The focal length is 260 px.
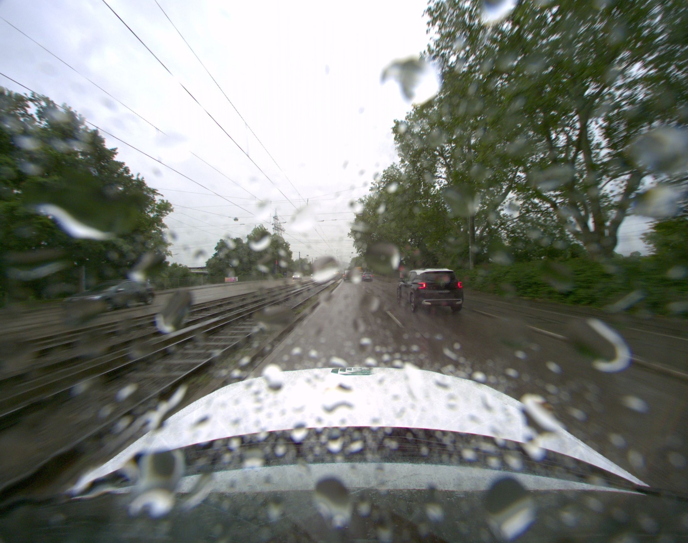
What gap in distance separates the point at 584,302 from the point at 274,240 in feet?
229

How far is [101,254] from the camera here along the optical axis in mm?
22956

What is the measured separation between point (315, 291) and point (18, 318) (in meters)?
16.2

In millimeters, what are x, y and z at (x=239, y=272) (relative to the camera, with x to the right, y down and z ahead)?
(-26087, 619, 61468)

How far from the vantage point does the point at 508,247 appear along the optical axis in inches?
658

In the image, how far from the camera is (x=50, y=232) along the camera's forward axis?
16644 millimetres

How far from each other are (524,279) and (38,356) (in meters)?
17.2

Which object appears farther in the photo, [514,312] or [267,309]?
[267,309]

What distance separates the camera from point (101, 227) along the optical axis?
22457 millimetres

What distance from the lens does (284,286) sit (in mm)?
30534

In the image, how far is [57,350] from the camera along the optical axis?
631 cm

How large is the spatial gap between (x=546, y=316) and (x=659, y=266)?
4.66 metres

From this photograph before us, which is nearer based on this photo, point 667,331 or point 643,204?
point 667,331

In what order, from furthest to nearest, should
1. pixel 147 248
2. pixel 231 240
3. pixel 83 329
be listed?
pixel 231 240
pixel 147 248
pixel 83 329

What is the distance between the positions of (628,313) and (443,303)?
5172mm

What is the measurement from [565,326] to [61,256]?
2915 cm

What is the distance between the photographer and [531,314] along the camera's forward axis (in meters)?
7.88

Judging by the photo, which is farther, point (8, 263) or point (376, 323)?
point (8, 263)

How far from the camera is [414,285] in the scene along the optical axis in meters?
8.68

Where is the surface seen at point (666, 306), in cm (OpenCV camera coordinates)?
(878, 100, 712)

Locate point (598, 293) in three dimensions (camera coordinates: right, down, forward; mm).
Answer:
(8572, 781, 8852)

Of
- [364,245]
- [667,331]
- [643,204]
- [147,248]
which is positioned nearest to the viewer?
[667,331]

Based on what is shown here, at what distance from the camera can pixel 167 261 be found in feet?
118
